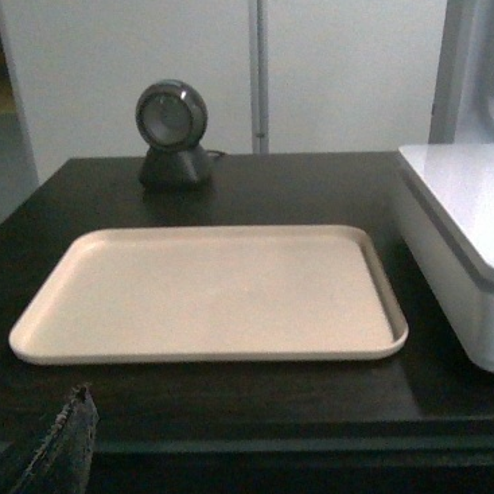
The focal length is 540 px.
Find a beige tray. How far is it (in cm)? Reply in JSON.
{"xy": [179, 292], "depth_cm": 48.5}
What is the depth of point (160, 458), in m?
0.348
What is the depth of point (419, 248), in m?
0.477
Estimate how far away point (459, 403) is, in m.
0.354
